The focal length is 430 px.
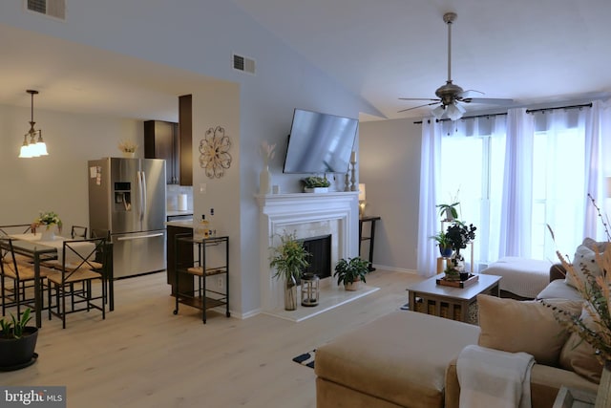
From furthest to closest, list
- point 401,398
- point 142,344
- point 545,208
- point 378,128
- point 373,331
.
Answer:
point 378,128
point 545,208
point 142,344
point 373,331
point 401,398

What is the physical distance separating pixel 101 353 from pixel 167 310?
1247mm

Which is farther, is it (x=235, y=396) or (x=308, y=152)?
(x=308, y=152)

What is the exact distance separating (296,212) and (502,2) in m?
2.96

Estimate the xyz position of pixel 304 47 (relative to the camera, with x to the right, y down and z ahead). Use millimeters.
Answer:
(-17, -1825, 4996)

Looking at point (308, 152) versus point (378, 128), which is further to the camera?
point (378, 128)

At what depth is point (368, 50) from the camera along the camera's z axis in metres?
4.76

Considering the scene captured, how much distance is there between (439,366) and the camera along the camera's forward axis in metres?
2.18

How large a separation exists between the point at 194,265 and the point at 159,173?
7.30 ft

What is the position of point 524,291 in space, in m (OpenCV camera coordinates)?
(2.35, 0.94, 4.60)

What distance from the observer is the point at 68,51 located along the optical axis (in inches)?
134

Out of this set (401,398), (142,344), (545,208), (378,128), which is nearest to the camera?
(401,398)

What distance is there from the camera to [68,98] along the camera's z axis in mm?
5406

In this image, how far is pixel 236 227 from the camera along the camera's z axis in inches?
182

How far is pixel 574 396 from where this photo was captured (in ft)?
5.13

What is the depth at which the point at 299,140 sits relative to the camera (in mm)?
5000

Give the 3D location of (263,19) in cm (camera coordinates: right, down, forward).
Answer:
(-45, -196, 455)

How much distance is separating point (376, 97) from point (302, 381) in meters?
4.29

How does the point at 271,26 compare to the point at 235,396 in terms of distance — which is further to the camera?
the point at 271,26

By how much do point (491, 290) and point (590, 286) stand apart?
3136 mm

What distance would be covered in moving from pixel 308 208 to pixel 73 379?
306 centimetres

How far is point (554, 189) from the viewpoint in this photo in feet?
18.3

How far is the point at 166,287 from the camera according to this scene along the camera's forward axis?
594cm
